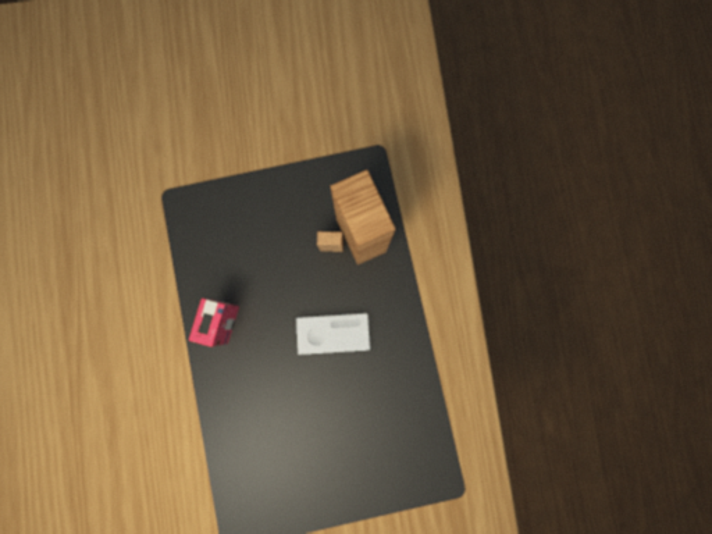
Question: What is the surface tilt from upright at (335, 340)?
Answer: 90 deg

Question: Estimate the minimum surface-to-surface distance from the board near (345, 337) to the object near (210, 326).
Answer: 3 inches

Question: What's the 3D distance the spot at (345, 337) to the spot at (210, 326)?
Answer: 7 inches

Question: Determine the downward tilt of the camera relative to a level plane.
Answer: 83 deg

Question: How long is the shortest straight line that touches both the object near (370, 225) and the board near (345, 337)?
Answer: 3 inches

